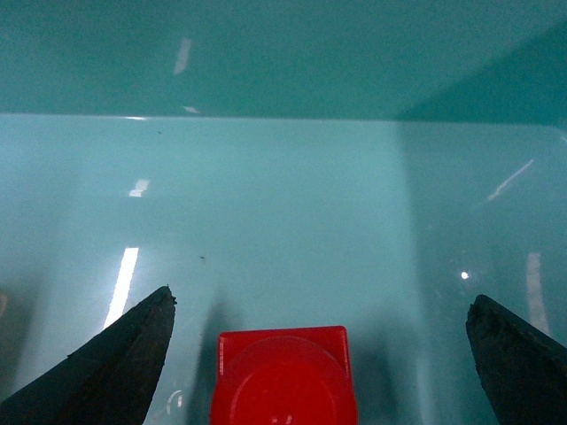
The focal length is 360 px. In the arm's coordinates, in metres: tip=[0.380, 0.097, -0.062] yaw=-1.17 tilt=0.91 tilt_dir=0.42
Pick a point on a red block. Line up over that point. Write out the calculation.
Red block: at (280, 376)
Going straight down, the gripper lands at: (315, 315)
Offset right in the picture ~ -0.009 m
Offset up in the picture ~ -0.019 m
Picture right, in the arm's axes = (cos(yaw), sin(yaw)) = (cos(-1.17), sin(-1.17)) = (0.390, -0.921)
Picture up, in the arm's axes = (-sin(yaw), cos(yaw)) = (0.921, 0.390)
Move = offset right * picture right + offset up * picture up = -0.009 * (0.390, -0.921) + (-0.019) * (0.921, 0.390) = (-0.021, 0.001) m
New position = tip + move = (0.380, 0.097) + (-0.021, 0.001) = (0.359, 0.098) m
Distance to move = sqrt((-0.021)**2 + 0.001**2) = 0.021 m
Already lined up (within 0.02 m)? 0.021 >= 0.02, so no
